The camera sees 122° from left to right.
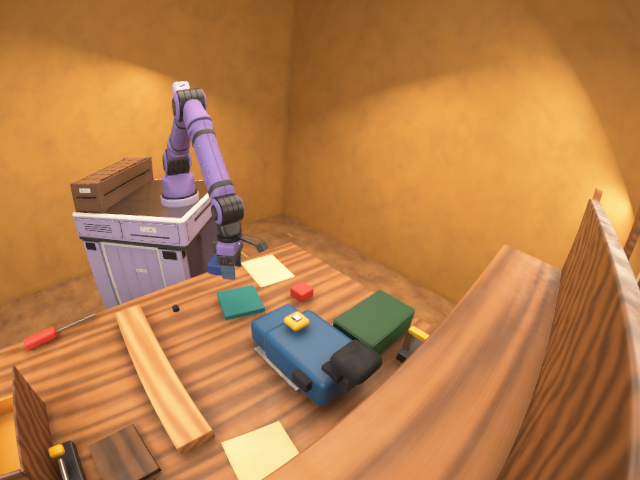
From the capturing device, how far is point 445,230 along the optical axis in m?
2.209

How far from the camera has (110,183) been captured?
120.0cm

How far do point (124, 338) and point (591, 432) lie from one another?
0.916m

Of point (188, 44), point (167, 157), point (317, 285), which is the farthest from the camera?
point (188, 44)

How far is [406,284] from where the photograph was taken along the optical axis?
252.7 cm

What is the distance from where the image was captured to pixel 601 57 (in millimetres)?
978

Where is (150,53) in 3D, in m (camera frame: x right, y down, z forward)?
(-1.420, -1.562, 1.887)

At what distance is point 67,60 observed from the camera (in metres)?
1.414

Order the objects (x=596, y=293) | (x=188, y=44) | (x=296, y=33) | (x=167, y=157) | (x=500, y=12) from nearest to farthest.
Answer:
(x=596, y=293) → (x=167, y=157) → (x=500, y=12) → (x=188, y=44) → (x=296, y=33)

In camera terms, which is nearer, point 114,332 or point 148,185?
point 114,332

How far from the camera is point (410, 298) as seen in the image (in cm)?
235.0

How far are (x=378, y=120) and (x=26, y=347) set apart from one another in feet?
8.657

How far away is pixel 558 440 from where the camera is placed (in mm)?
117

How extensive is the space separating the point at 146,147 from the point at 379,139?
203.3 cm

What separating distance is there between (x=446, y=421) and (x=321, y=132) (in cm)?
291.4

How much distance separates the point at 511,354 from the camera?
12.15 inches

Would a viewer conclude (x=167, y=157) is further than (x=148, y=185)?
No

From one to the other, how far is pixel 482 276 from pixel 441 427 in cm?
31.9

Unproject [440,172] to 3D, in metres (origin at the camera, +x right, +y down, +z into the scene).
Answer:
(0.912, -0.511, 2.104)

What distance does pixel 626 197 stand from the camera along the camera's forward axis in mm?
1131

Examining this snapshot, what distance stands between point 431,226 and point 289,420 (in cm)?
202.8

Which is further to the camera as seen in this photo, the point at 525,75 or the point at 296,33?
the point at 296,33

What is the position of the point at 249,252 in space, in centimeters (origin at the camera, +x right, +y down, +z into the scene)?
(-67.5, 12.0, 281.2)
